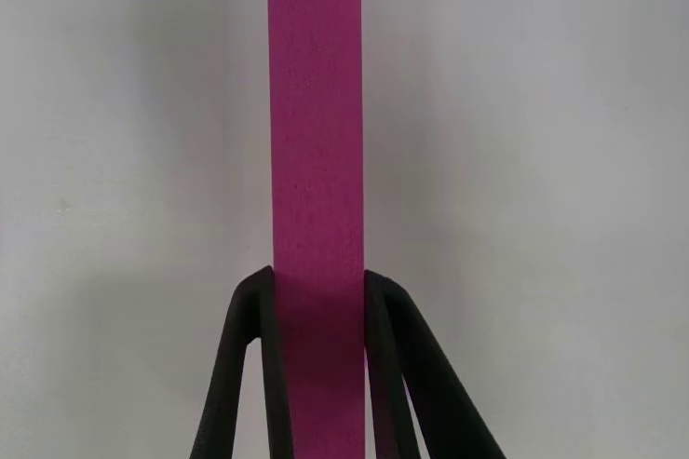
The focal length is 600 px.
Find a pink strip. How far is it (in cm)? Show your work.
Position in the image: (317, 112)
Endpoints: (274, 254), (363, 252)
Size in pixels = √((363 - 274)² + (254 - 252)²) = 89 px
Real size ≈ 1.7 cm
Distance = focal length × real size / size in pixels = 600 × 1.7 / 89 = 11.5 cm
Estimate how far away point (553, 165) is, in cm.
15.0
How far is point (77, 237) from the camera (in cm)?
14.7
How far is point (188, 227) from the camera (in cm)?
14.8
